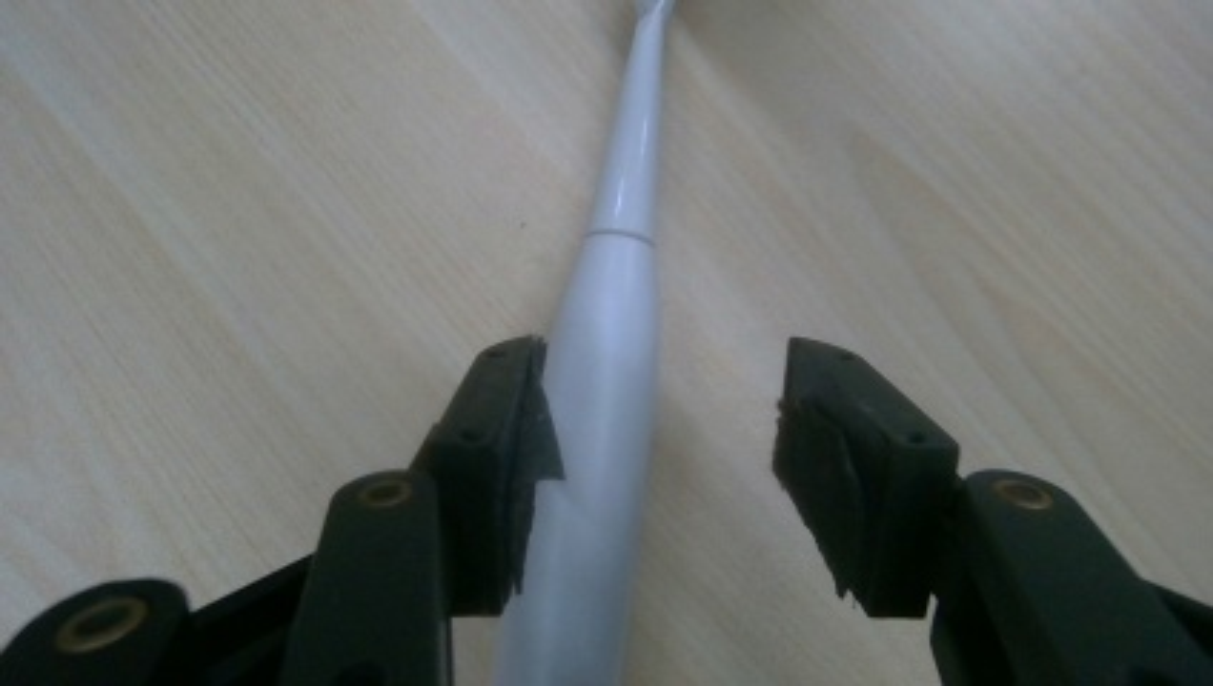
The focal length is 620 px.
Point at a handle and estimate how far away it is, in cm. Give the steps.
Pixel: (613, 355)
Endpoints: (551, 338), (656, 352)
Apparent size = √((656 − 551)² + (352 − 338)²) = 106 px
Real size ≈ 2.0 cm
Depth = focal length × real size ÷ apparent size = 620 × 2.0 ÷ 106 = 11.7 cm
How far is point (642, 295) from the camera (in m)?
0.116
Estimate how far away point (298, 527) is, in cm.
13.8
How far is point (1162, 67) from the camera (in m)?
0.171
